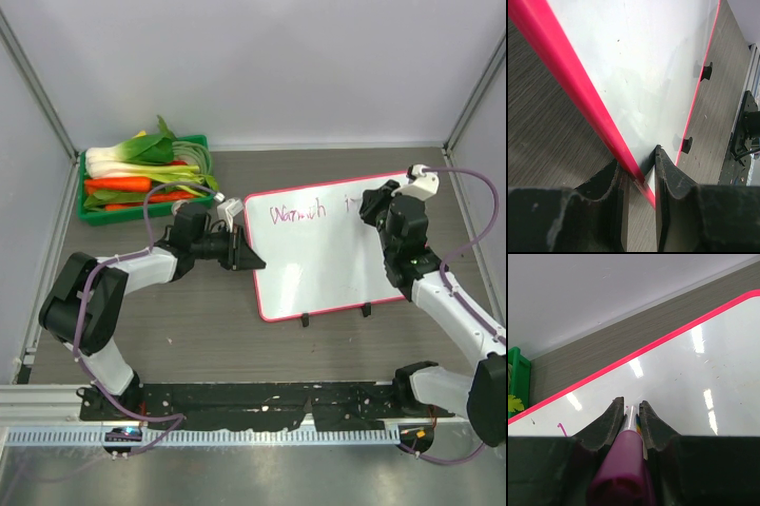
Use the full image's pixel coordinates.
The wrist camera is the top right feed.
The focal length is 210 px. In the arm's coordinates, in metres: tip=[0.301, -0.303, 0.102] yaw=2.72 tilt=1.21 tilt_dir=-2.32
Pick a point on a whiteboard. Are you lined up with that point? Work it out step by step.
Whiteboard: at (645, 63)
Going straight down, the gripper lands at: (641, 152)
Error right in the image ≈ -0.027 m
Error up in the image ≈ 0.046 m
Image right, in the arm's axes = (cos(yaw), sin(yaw)) = (cos(2.72), sin(2.72)) = (-0.912, 0.409)
Image up, in the arm's axes = (-sin(yaw), cos(yaw)) = (-0.409, -0.912)
Move = error right × image right + error up × image up = -0.027 × (-0.912, 0.409) + 0.046 × (-0.409, -0.912) = (0.006, -0.053) m
Goal = tip + move = (0.301, -0.303) + (0.006, -0.053) = (0.307, -0.356) m
Distance to move = √(0.006² + (-0.053)²) = 0.053 m
Lined up (within 0.02 m)? 0.053 ≥ 0.02, so no
